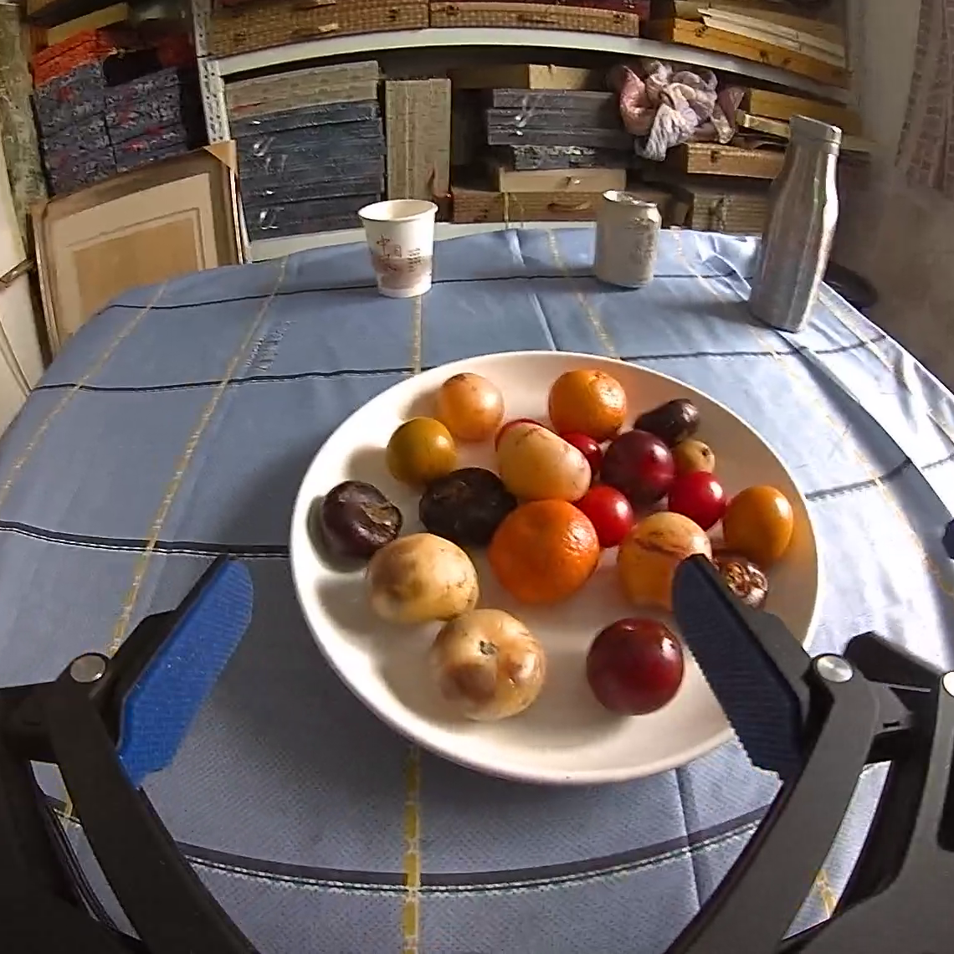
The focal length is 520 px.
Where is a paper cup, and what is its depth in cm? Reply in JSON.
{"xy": [397, 248], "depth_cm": 45.5}
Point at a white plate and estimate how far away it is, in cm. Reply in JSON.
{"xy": [368, 670], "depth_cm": 17.6}
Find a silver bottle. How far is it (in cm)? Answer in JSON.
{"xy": [799, 223], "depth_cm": 37.6}
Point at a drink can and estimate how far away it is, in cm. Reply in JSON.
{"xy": [628, 239], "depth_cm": 46.3}
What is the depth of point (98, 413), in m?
0.352
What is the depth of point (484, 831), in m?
0.148
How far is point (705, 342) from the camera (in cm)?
41.3
